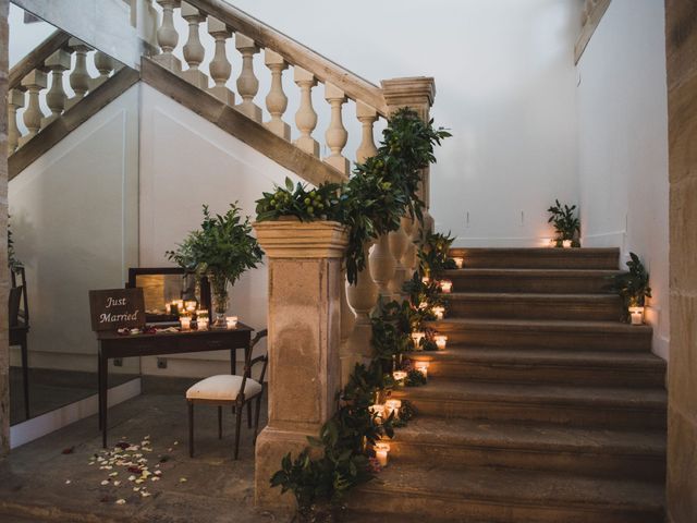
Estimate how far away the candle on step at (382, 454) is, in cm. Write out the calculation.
Edges: (382, 441), (382, 467)
Real size ≈ 13.4 cm
Size in the image = 467 - 441 = 26 px
Focal length ≈ 550 px
Depth = focal length · real size / size in the image = 550 · 13.4 / 26 = 283.5 cm
